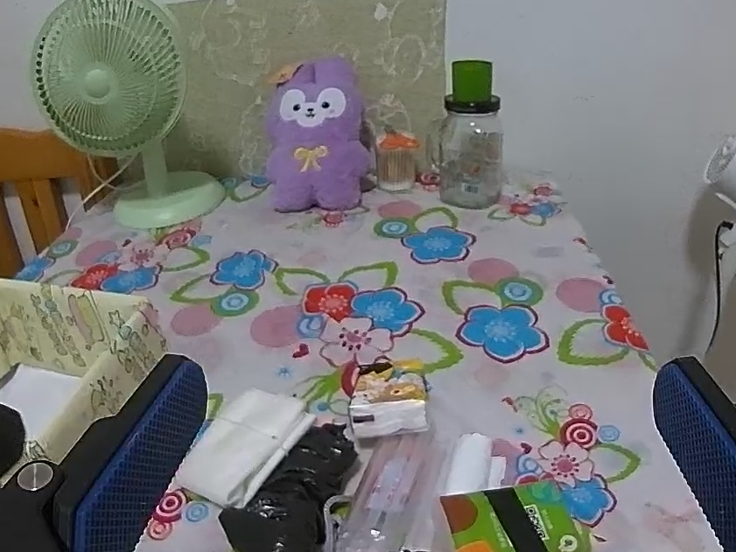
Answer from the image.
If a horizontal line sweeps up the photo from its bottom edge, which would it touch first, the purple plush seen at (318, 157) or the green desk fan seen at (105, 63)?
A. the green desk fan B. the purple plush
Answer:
B. the purple plush
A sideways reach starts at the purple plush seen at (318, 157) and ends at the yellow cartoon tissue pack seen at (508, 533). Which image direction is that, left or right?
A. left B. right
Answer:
B. right
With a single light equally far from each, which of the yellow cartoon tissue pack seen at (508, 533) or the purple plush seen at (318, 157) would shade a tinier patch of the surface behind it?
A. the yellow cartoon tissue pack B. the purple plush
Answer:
A. the yellow cartoon tissue pack
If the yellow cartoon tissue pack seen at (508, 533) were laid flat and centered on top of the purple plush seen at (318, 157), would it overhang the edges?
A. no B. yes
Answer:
A. no
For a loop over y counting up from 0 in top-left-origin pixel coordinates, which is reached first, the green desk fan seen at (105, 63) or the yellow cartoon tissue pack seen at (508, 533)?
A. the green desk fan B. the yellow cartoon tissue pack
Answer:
A. the green desk fan
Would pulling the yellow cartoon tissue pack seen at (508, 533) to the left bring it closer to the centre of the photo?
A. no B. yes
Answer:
B. yes
